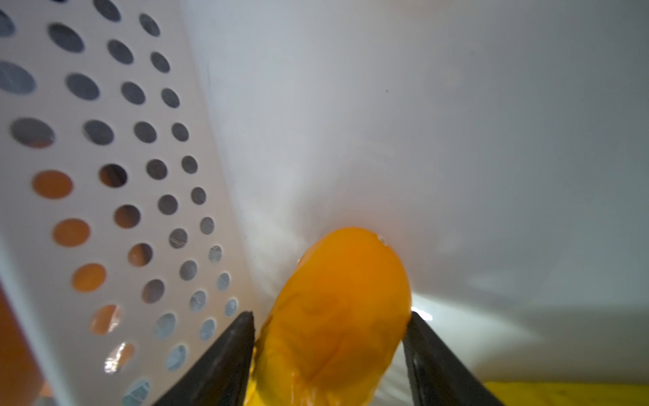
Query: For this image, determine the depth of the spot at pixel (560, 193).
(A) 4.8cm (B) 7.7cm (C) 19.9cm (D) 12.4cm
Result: B
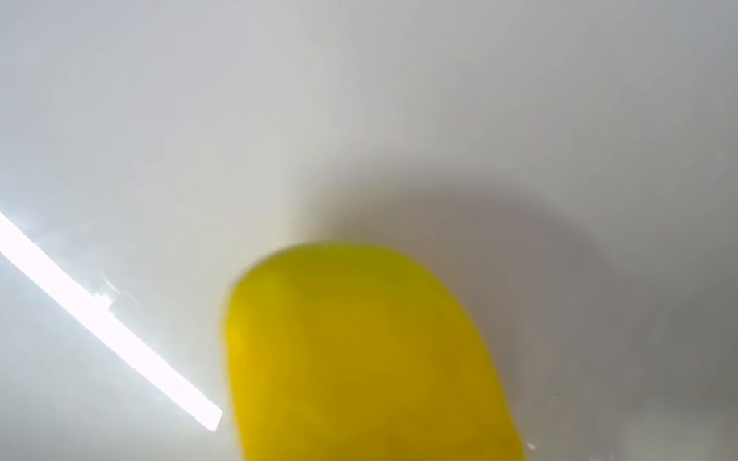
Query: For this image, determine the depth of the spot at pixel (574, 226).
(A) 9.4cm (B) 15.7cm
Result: A
